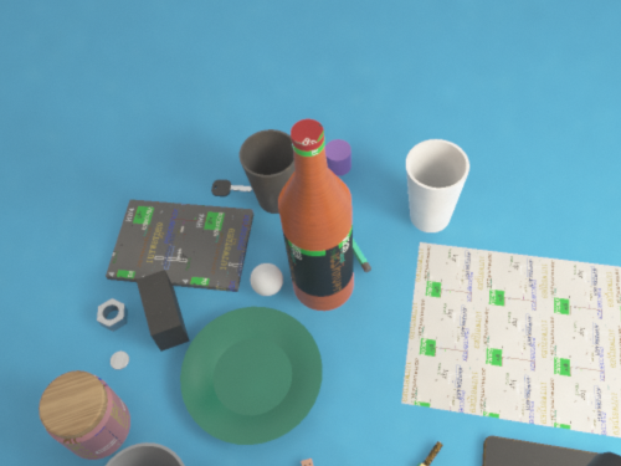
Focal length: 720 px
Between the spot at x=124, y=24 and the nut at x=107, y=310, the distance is 516 millimetres.
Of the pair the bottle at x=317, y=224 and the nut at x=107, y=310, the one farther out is the nut.
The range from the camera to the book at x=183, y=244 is 927 millimetres.
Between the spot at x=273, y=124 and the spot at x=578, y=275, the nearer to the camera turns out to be the spot at x=578, y=275.
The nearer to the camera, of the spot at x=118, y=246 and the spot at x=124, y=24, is the spot at x=118, y=246.
